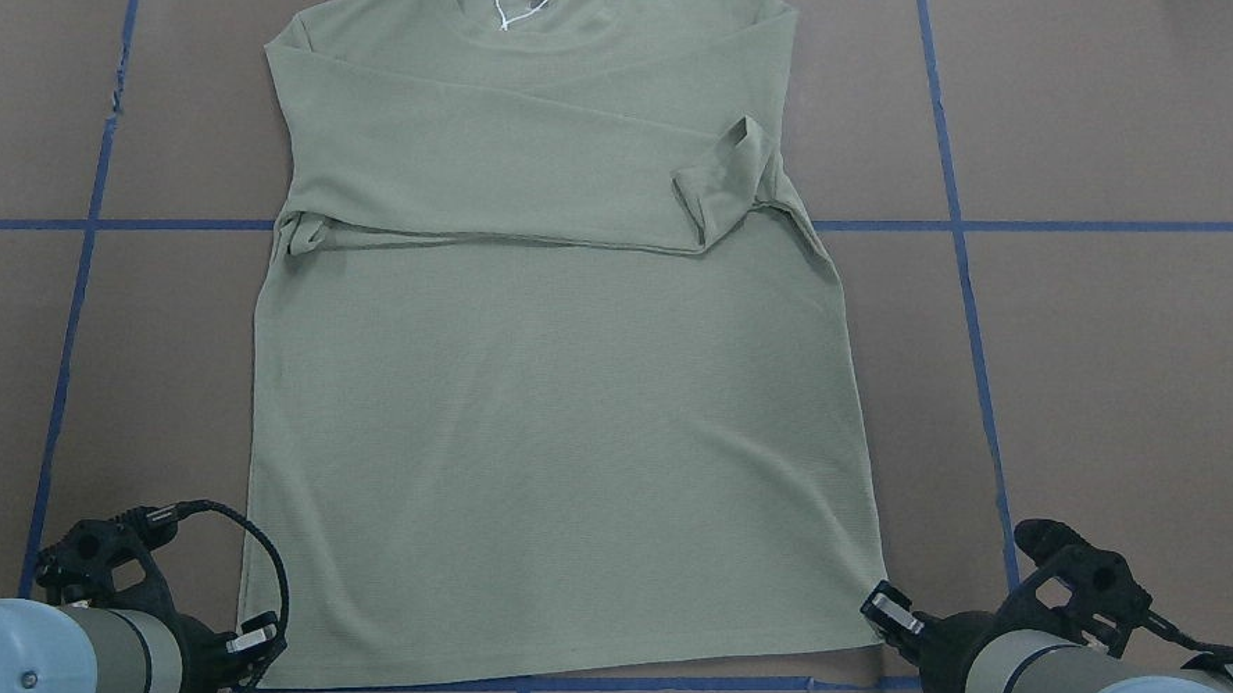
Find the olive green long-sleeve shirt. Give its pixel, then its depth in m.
(614, 415), 0.835 m
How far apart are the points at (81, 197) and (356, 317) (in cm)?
28.8
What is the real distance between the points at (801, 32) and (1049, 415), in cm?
43.5
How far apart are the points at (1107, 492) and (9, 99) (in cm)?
106.4
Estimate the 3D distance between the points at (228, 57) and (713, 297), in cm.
53.5
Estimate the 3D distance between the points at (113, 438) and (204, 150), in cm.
28.6
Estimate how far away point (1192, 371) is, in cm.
85.7
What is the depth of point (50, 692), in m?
0.438
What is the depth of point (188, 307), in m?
0.866
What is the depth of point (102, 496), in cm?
80.5
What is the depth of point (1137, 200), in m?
0.919
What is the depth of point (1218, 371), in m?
0.857
